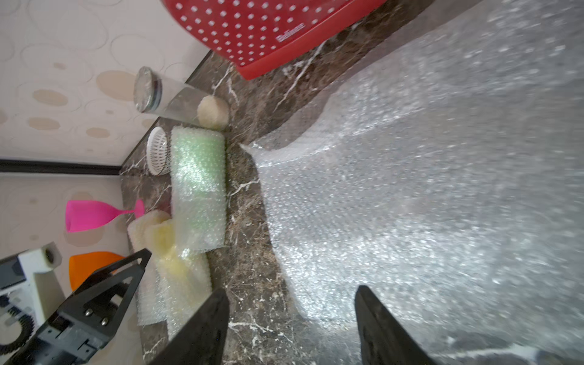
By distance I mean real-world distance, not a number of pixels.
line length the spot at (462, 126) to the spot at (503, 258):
13 cm.
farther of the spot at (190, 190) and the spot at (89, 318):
The spot at (190, 190).
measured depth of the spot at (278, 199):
36 cm.
